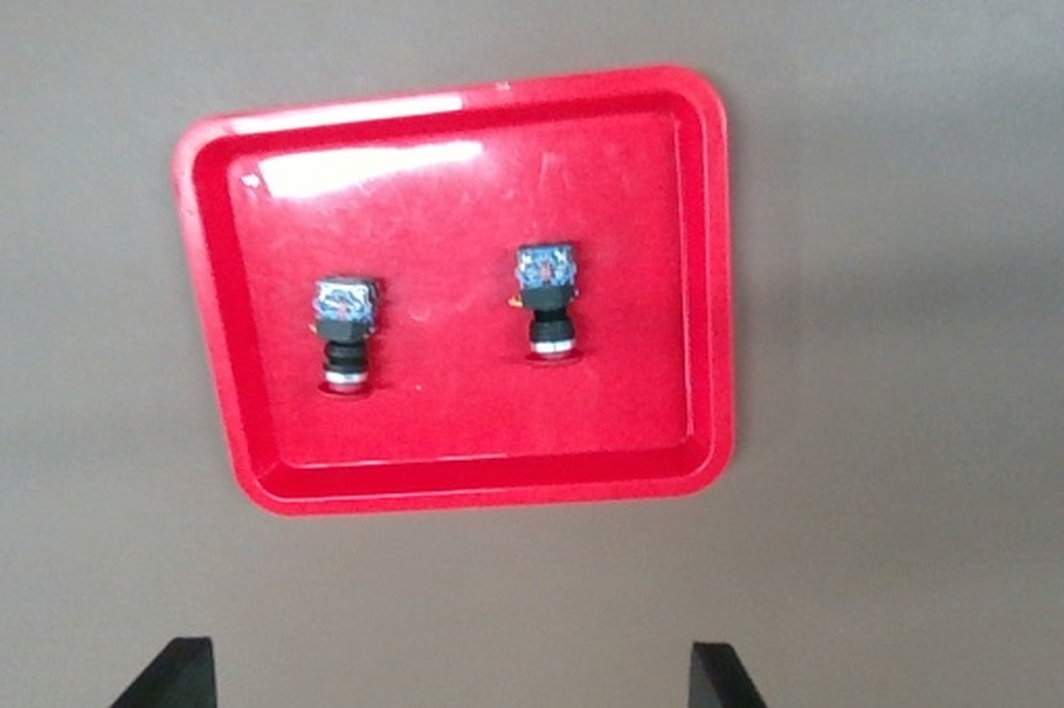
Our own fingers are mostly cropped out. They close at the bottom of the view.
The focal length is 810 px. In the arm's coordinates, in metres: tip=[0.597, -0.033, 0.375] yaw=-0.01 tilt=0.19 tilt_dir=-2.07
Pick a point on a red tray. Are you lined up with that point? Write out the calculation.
Red tray: pixel (407, 190)
Spot straight below the gripper: (537, 342)
Offset right in the image ≈ -0.083 m
Offset up in the image ≈ 0.093 m
Image right, in the arm's axes = (cos(yaw), sin(yaw)) = (cos(-0.01), sin(-0.01)) = (1.000, -0.010)
Image up, in the arm's axes = (-sin(yaw), cos(yaw)) = (0.010, 1.000)
Move = offset right × image right + offset up × image up = -0.083 × (1.000, -0.010) + 0.093 × (0.010, 1.000) = (-0.082, 0.094) m
Goal = tip + move = (0.597, -0.033) + (-0.082, 0.094) = (0.515, 0.061) m
Distance to move = √((-0.082)² + 0.094²) = 0.125 m
Lined up (within 0.02 m)? 0.125 ≥ 0.02, so no
